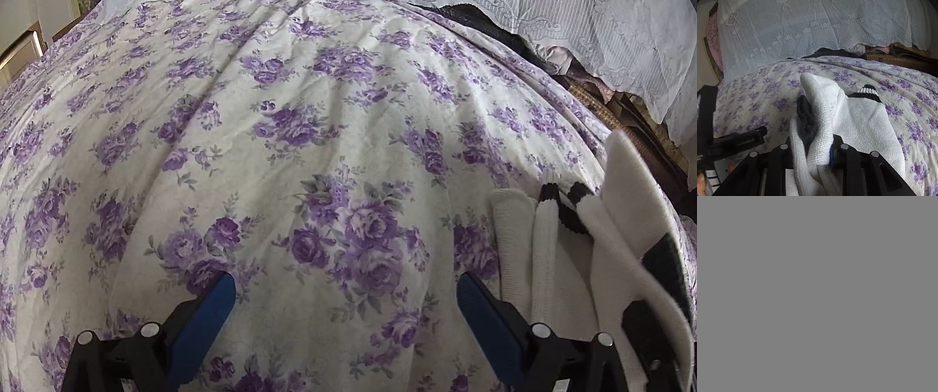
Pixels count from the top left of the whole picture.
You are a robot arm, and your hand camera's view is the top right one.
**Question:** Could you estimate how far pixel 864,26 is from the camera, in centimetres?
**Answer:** 40 cm, roughly.

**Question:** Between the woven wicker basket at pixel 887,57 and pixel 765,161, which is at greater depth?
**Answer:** The woven wicker basket at pixel 887,57 is more distant.

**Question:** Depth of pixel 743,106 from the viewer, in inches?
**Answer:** Roughly 11 in.

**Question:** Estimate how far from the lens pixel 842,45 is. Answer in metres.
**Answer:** Roughly 0.51 m.

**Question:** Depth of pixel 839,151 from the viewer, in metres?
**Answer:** I'd say 0.07 m.

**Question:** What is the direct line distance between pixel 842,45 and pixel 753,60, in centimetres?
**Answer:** Straight line: 64 cm.

